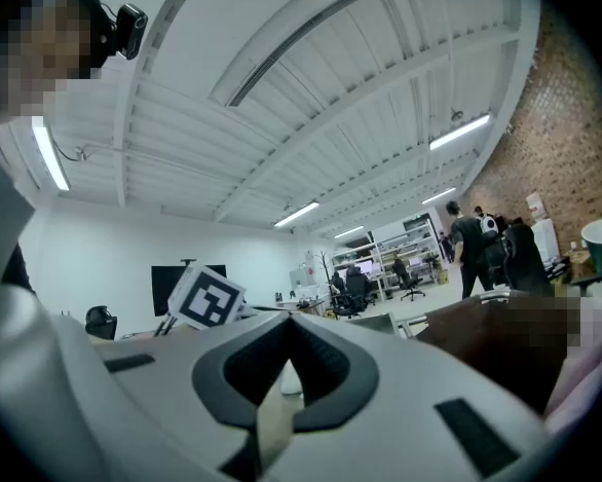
<question>Which is farther from the spot the photo was taken from, the spot at (x=180, y=234) or the spot at (x=254, y=252)?</question>
<answer>the spot at (x=254, y=252)</answer>
<question>Which is farther from the spot the photo was taken from, the spot at (x=418, y=309) or the spot at (x=273, y=211)?</question>
<answer>the spot at (x=273, y=211)</answer>
<question>Which is farther from the spot the photo was taken from, the spot at (x=187, y=196) or the spot at (x=243, y=247)?</question>
<answer>the spot at (x=243, y=247)</answer>
<question>How far back from the lens is the spot at (x=429, y=174)? I need it in meters. A rough figure will do.</question>
<answer>around 3.4 m</answer>
<question>Between the spot at (x=254, y=252) and the spot at (x=273, y=211), what's the distance? I need it in meters. A rough figure will do.</question>
<answer>around 1.1 m</answer>
